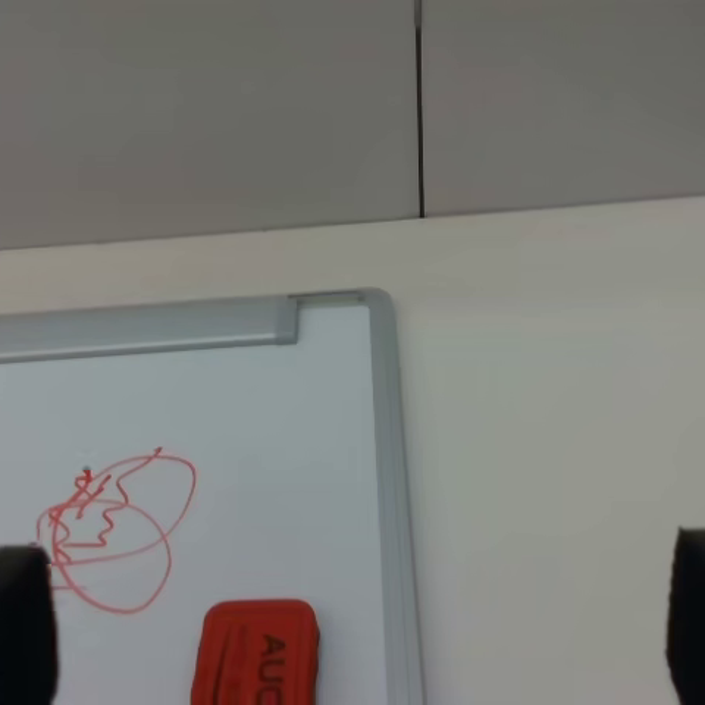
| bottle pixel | not in frame |
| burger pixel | no burger in view |
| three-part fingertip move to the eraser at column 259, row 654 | left: 3.2 centimeters; down: 22.7 centimeters; forward: 24.6 centimeters |
